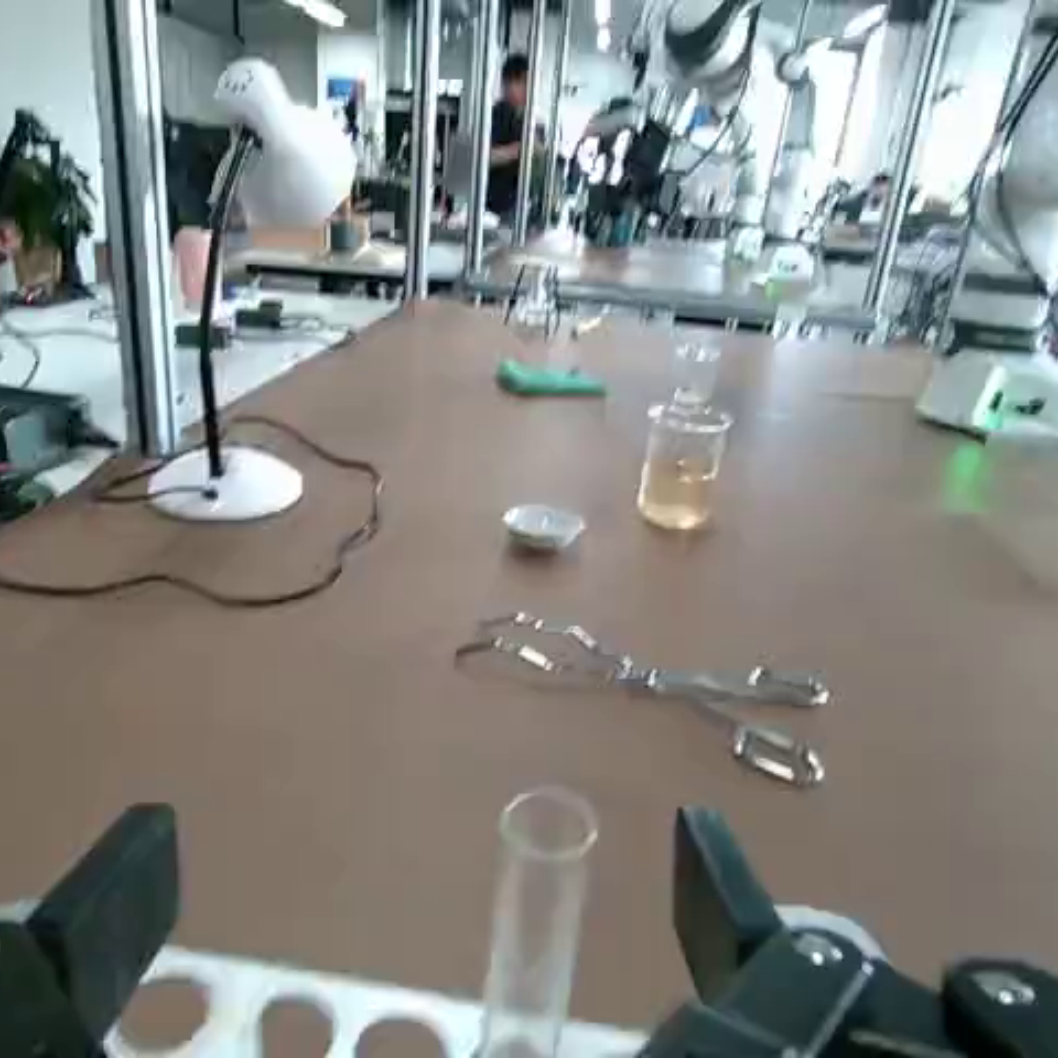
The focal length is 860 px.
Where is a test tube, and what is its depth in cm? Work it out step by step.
Location: (545, 825)
Endpoints: (491, 919), (579, 928)
Size in the image = sqrt((579 - 491)^2 + (928 - 919)^2) = 88 px
Physical size: about 1.8 cm
Depth = focal length * physical size / size in the image = 860 * 1.8 / 88 = 17.6 cm
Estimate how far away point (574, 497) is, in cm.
84.9
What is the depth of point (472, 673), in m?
0.541
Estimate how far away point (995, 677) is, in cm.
57.6
